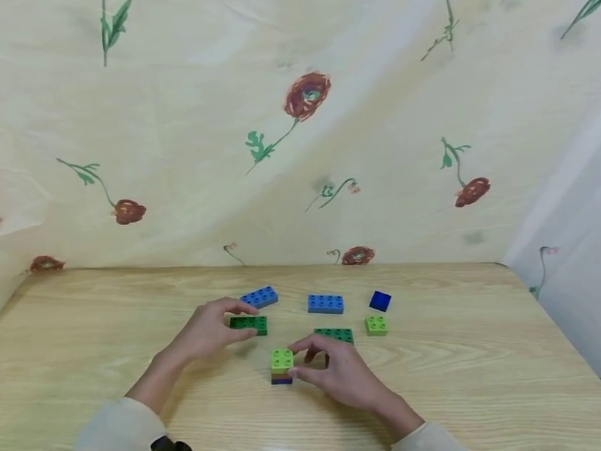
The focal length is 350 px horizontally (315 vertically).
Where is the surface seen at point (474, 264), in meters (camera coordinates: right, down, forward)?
(0.376, 0.095, 0.761)

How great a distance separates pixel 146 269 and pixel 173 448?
1.363 feet

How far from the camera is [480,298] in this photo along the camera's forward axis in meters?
0.65

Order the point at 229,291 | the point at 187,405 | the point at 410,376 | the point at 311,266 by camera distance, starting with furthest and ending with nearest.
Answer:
the point at 311,266
the point at 229,291
the point at 410,376
the point at 187,405

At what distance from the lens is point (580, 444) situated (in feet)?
1.50

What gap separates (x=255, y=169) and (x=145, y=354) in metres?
0.38

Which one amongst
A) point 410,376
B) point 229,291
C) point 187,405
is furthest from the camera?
point 229,291

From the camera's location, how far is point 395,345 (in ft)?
1.89

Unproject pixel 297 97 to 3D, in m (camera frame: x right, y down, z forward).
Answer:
(-0.004, -0.197, 0.495)

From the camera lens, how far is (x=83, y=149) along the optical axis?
523 millimetres

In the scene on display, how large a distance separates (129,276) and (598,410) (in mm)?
826

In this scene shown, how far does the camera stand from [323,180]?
0.60 m

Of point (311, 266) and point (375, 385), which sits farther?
point (311, 266)

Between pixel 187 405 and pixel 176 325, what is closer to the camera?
pixel 187 405

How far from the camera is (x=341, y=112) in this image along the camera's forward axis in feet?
1.69

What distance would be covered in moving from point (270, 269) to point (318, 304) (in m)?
0.15

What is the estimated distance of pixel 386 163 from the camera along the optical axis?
0.59m

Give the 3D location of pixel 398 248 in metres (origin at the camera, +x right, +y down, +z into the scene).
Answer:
(0.202, 0.053, 0.723)

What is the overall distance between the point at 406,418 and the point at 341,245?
369 mm

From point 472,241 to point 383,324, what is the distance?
0.28 m

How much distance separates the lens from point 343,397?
434 mm

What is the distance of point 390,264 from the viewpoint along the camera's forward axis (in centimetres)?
75.4

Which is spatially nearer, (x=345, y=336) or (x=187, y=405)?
(x=187, y=405)
